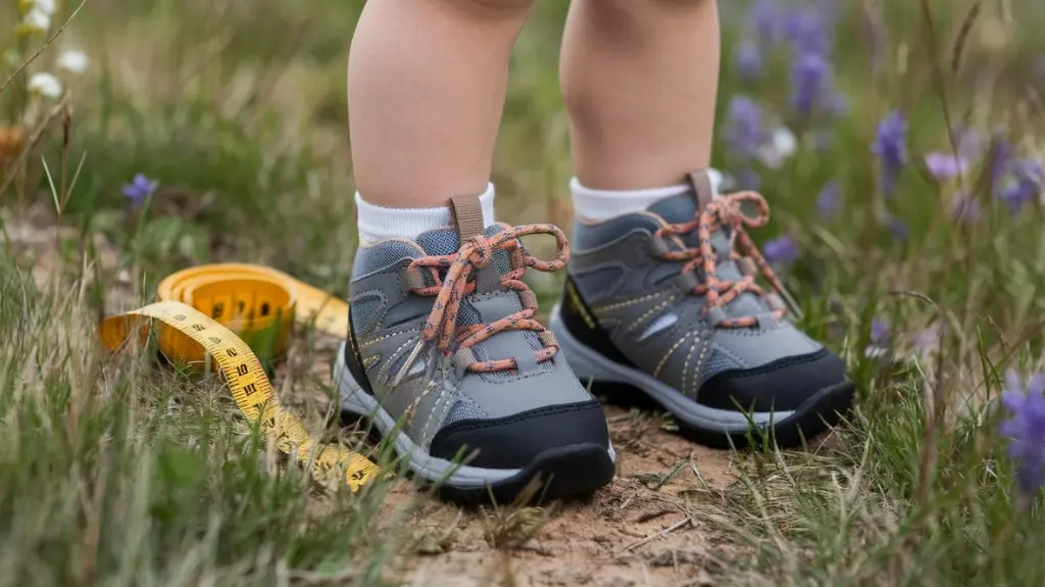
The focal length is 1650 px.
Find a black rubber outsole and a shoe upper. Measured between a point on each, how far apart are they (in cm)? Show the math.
Black rubber outsole: pixel (531, 480), depth: about 64.4 cm
Shoe upper: pixel (694, 309), depth: about 74.7 cm
Gap in the image plane: about 9.9 cm
Depth gap = 74.7 - 64.4 = 10.3 cm
Total distance = sqrt(gap in the image plane^2 + depth gap^2) = sqrt(9.9^2 + 10.3^2) = 14.3 cm
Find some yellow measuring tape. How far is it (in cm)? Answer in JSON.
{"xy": [214, 332], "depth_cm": 72.7}
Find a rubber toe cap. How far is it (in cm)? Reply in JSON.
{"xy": [523, 436], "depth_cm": 65.1}
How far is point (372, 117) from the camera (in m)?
0.679
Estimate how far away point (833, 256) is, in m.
0.957
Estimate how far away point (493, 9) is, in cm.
66.9
